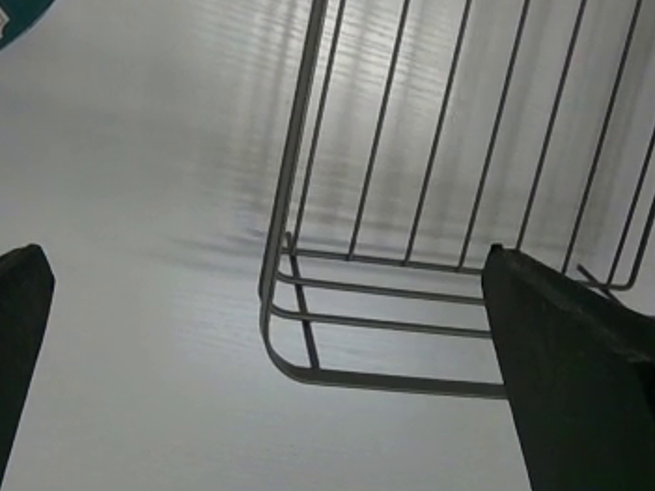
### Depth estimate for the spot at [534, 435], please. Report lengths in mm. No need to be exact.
125 mm.

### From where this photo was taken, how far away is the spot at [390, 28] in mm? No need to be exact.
349 mm.

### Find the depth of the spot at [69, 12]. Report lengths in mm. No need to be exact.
309 mm.

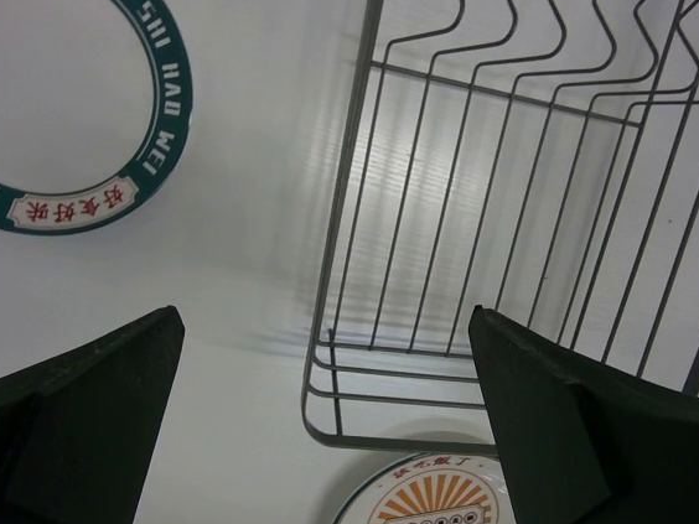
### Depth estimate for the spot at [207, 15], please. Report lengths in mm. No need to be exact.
293 mm.

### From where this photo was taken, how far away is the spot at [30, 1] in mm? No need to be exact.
274 mm.

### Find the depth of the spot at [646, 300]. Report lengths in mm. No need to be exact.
413 mm.

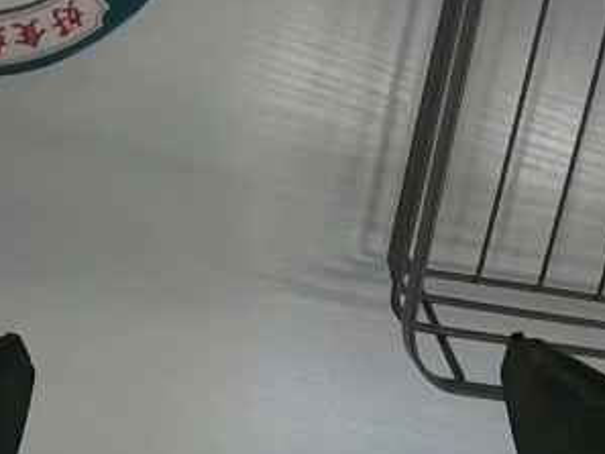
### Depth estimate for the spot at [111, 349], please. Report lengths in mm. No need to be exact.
351 mm.

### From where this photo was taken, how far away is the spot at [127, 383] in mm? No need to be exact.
356 mm.

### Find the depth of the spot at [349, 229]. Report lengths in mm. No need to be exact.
357 mm.

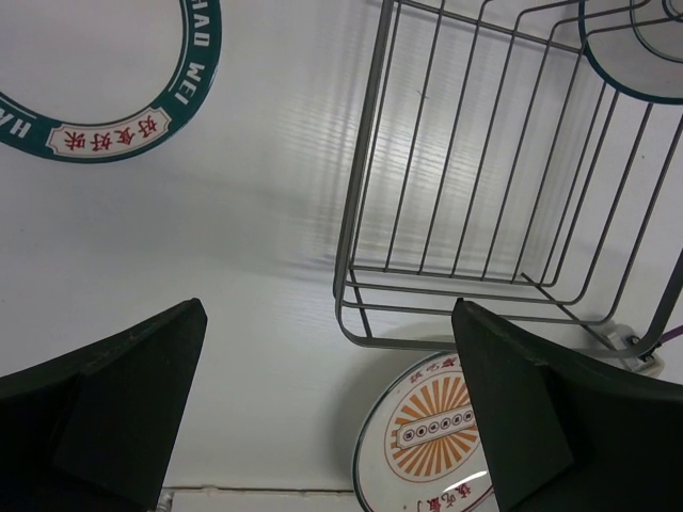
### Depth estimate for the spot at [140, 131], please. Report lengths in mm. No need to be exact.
281 mm.

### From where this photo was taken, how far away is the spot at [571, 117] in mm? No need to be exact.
355 mm.

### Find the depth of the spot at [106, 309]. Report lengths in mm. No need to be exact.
317 mm.

